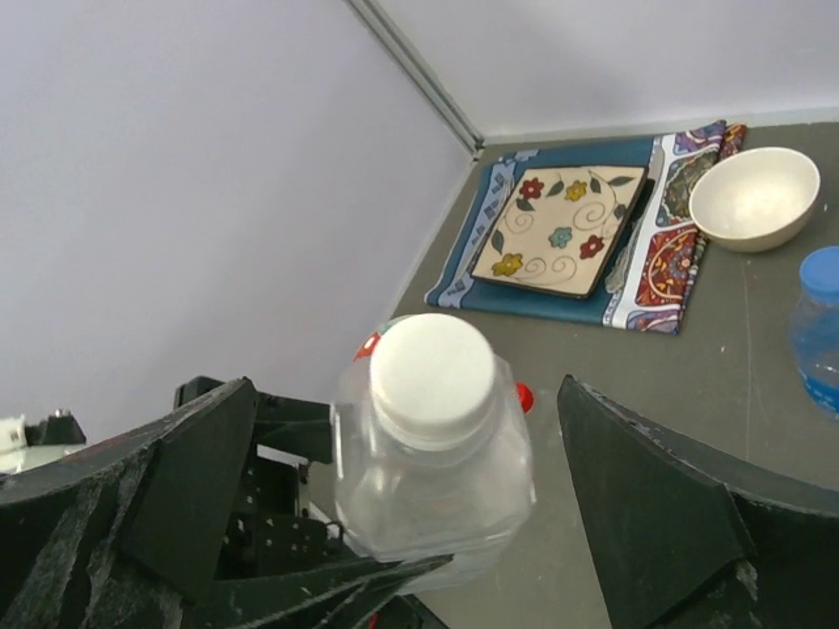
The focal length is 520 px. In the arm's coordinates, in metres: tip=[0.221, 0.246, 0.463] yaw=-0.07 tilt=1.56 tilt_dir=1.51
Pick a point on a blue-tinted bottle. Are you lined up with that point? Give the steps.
Blue-tinted bottle: pixel (818, 338)
Spot straight below the gripper: (416, 395)
Gap right in the image ≈ 0.133 m
Gap up in the image ≈ 0.128 m
Image right, in the arm's axes = (cos(yaw), sin(yaw)) = (cos(-0.07), sin(-0.07)) = (0.998, -0.070)
Image up, in the arm's axes = (-sin(yaw), cos(yaw)) = (0.070, 0.998)
Move = gap right × image right + gap up × image up = 0.133 × (0.998, -0.070) + 0.128 × (0.070, 0.998) = (0.142, 0.118) m
Goal = tip + move = (0.221, 0.246) + (0.142, 0.118) = (0.363, 0.364) m
Distance to move = √(0.142² + 0.118²) = 0.185 m
Lined up (within 0.02 m)? 0.185 ≥ 0.02, so no
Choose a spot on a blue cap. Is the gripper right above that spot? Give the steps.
Blue cap: pixel (823, 271)
Spot straight below the gripper: (416, 395)
Gap right in the image ≈ 0.146 m
Gap up in the image ≈ 0.138 m
Image right, in the arm's axes = (cos(yaw), sin(yaw)) = (cos(-0.07), sin(-0.07)) = (0.998, -0.070)
Image up, in the arm's axes = (-sin(yaw), cos(yaw)) = (0.070, 0.998)
Move = gap right × image right + gap up × image up = 0.146 × (0.998, -0.070) + 0.138 × (0.070, 0.998) = (0.155, 0.128) m
Goal = tip + move = (0.221, 0.246) + (0.155, 0.128) = (0.376, 0.374) m
Distance to move = √(0.155² + 0.128²) = 0.201 m
Lined up (within 0.02 m)? 0.201 ≥ 0.02, so no
